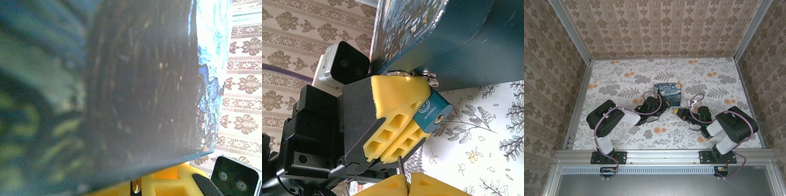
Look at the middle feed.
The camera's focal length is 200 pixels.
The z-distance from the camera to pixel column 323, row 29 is 0.769 metres.
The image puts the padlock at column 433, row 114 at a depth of 0.122 metres.
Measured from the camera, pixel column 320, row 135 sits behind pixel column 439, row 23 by 0.079 metres.
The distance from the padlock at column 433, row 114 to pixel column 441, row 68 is 0.028 metres.
